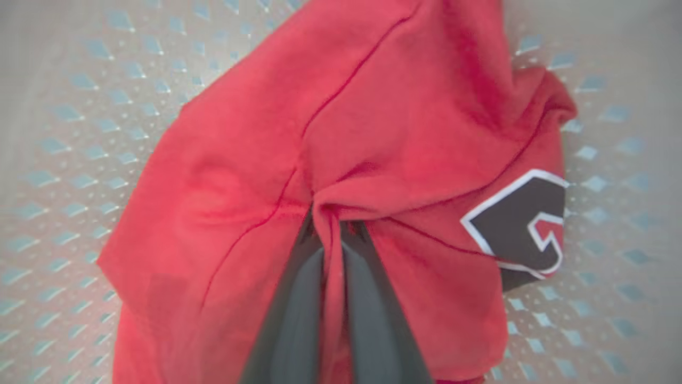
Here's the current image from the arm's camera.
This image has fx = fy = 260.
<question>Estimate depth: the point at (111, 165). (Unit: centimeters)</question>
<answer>12 centimeters</answer>
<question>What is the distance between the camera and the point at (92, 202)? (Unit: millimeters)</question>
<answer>120 millimeters</answer>
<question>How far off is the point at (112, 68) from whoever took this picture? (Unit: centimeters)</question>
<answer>10 centimeters</answer>
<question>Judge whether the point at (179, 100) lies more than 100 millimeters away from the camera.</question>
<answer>yep</answer>
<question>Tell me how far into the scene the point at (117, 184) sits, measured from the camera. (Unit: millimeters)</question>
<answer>128 millimeters</answer>
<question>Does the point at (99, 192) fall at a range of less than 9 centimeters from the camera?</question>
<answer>nope</answer>
